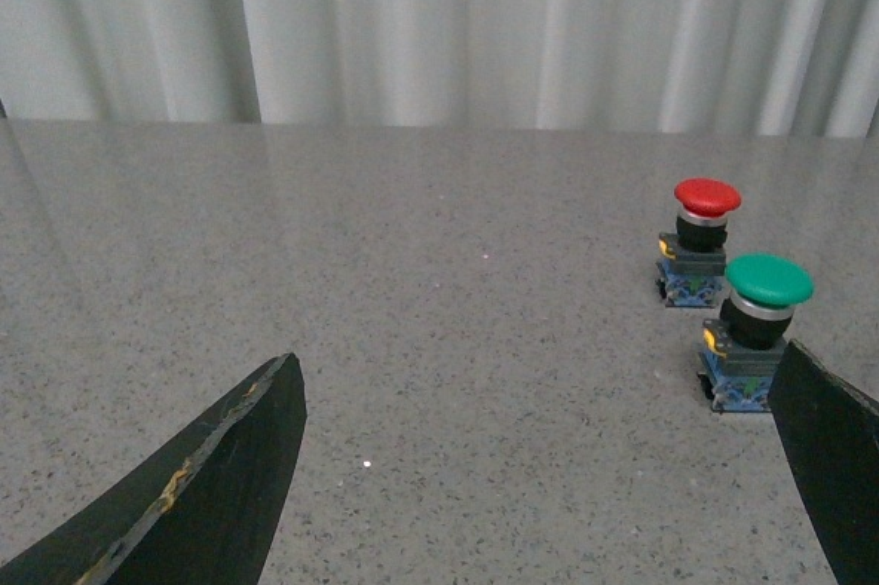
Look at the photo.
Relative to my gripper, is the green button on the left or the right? right
